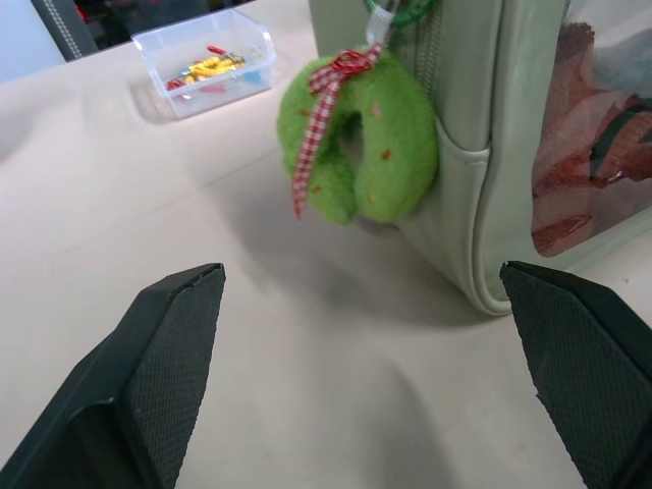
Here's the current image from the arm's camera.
which is deeper pixel column 471, row 358 or pixel column 521, row 164 Answer: Pixel column 471, row 358 is farther.
which is deeper the red checked ribbon @ column 319, row 124 or pixel column 141, row 132 Answer: Pixel column 141, row 132 is farther.
which is deeper pixel column 150, row 458 or pixel column 463, row 413 Answer: Pixel column 463, row 413 is farther.
which is deeper pixel column 316, row 323 or pixel column 387, row 121 Answer: Pixel column 316, row 323 is farther.
In three-dimensional space, how far apart are the red checked ribbon @ column 319, row 124 and pixel column 463, row 413? Answer: approx 10.7 centimeters
